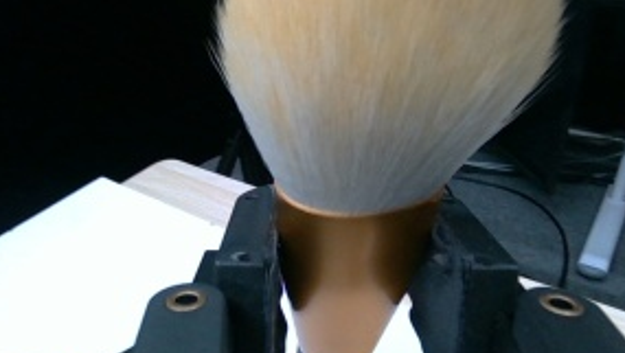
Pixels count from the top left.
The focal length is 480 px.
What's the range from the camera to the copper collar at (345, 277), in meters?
0.087 meters or so.
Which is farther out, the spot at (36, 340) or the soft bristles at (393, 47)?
Farther: the spot at (36, 340)
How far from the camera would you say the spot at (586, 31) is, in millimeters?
The depth is 1171 millimeters.
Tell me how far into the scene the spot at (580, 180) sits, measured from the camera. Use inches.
The depth is 64.6 inches.
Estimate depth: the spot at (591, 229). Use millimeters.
1443 millimeters, roughly.
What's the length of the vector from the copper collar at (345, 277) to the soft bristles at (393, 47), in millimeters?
Around 45 millimeters, point to point.
